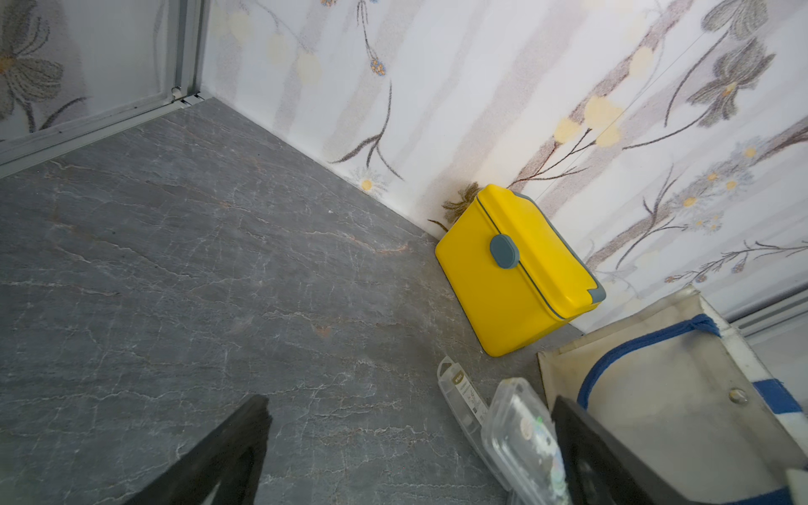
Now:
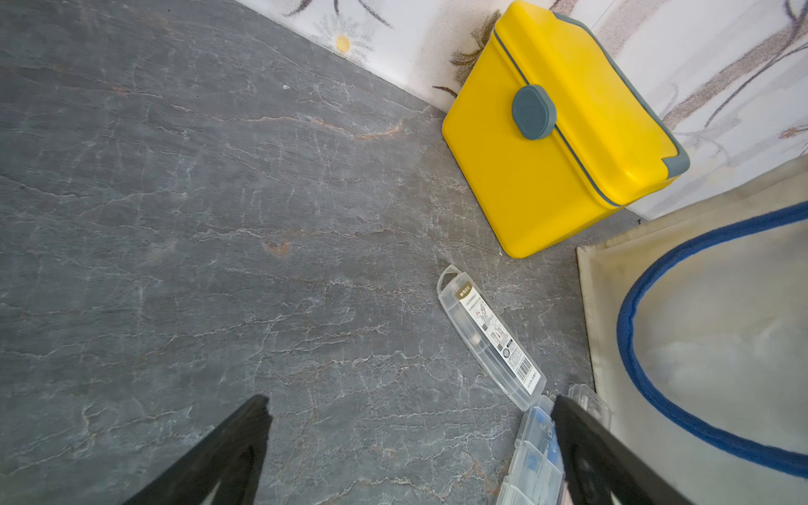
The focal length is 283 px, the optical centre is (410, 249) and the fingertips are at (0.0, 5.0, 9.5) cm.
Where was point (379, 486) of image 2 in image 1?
out of view
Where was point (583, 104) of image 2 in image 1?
[536, 250]
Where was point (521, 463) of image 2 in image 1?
out of view
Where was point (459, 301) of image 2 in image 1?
[455, 386]
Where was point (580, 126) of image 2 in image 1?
[535, 264]
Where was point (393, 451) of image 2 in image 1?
out of view
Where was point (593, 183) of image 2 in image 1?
[546, 302]
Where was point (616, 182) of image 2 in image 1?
[560, 302]
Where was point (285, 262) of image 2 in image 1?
[327, 342]
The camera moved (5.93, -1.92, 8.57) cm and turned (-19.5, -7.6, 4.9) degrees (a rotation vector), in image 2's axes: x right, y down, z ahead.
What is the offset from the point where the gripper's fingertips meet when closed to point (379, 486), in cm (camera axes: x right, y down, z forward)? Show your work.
Match in image 1: out of view, so can't triangulate
Depth by eye ≈ 19.6 cm
Right of the camera ≈ -2.2 cm
Down from the camera ≈ 15.4 cm
From the fingertips = (right, down, depth) - fingertips = (-2.2, 15.4, 19.6) - (0.0, 5.0, 9.5) = (-2.2, 10.4, 10.1) cm
Between the fingers? no
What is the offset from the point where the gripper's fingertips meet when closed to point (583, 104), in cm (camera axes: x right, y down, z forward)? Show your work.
Match in image 1: (536, 250)
Lens distortion: small, but non-square pixels can throw off triangulation
Depth by eye ≈ 23.2 cm
Right of the camera ≈ 14.2 cm
Down from the camera ≈ -11.1 cm
From the fingertips = (right, down, depth) - fingertips = (14.2, -11.1, 23.2) - (0.0, 5.0, 9.5) = (14.2, -16.1, 13.7) cm
Between the fingers? no
